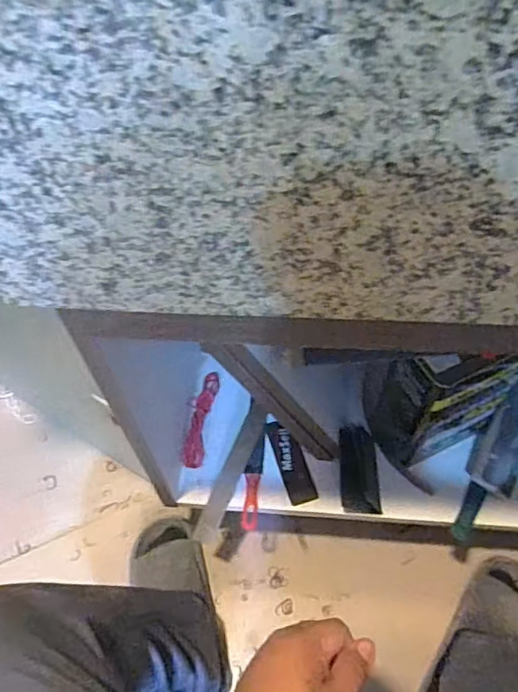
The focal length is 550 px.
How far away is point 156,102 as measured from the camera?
0.241 m

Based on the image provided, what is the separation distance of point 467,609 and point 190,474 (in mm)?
433

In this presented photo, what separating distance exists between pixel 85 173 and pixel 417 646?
0.845 metres

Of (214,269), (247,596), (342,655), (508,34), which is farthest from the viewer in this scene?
(247,596)

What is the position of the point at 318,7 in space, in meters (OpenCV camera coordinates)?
(0.022, -0.125, 0.203)

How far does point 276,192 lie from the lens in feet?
0.906

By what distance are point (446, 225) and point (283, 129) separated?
3.96 inches

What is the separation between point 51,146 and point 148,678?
55.5cm

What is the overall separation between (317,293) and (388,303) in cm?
4.5

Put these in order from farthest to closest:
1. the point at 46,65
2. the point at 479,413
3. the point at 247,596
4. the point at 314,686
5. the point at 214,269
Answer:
the point at 247,596 > the point at 479,413 > the point at 314,686 > the point at 214,269 > the point at 46,65

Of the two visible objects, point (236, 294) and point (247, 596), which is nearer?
point (236, 294)

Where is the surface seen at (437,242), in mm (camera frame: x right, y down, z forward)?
(96, -56, 296)

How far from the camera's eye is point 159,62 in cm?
22.6

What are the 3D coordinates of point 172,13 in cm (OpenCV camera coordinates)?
(-3.3, -12.6, 20.9)

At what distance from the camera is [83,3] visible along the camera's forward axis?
0.209 m

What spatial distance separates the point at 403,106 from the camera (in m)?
0.233

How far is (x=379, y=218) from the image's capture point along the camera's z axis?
28.5 cm

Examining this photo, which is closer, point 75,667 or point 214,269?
point 214,269

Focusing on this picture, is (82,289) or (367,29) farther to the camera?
(82,289)

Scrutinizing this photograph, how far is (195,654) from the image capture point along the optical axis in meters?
0.711

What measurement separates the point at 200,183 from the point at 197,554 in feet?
2.405

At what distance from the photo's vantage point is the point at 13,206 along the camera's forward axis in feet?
0.981

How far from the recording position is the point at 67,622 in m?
0.463
